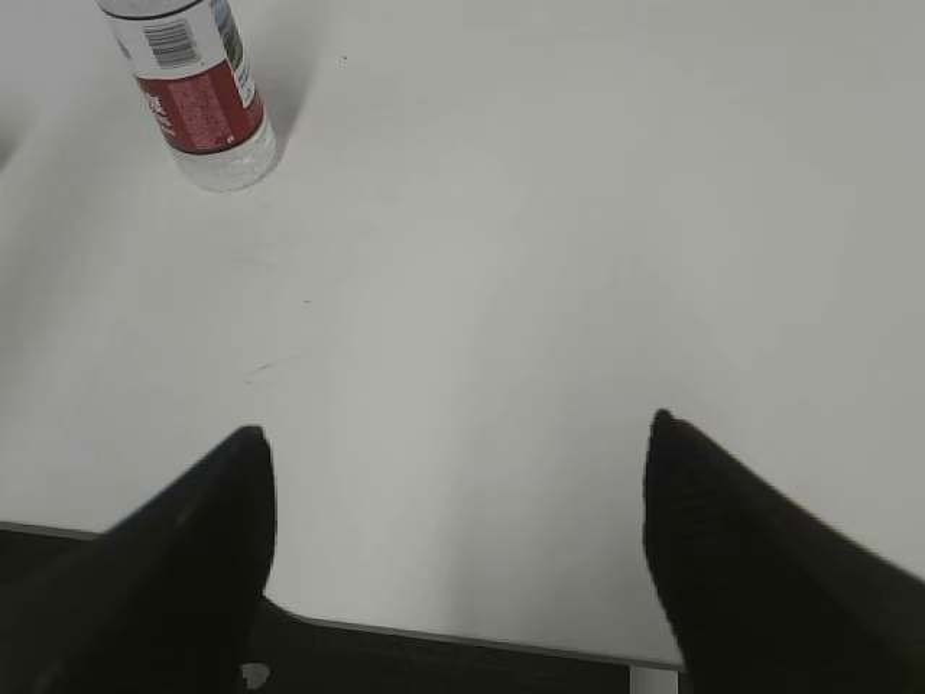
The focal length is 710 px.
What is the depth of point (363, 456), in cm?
34.9
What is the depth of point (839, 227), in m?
0.424
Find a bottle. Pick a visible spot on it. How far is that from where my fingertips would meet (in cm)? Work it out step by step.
Where the fingertips would meet: at (458, 469), depth: about 12.1 cm
Bottle: at (200, 90), depth: about 38.8 cm
Forward = object depth - fingertip depth = 38.8 - 12.1 = 26.7 cm
Right of the fingertips: about -14.3 cm
Down from the fingertips: about -15.1 cm
Total distance = sqrt(forward^2 + right^2 + down^2) = sqrt(26.7^2 + (-14.3)^2 + (-15.1)^2) = 33.8 cm
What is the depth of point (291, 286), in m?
0.409
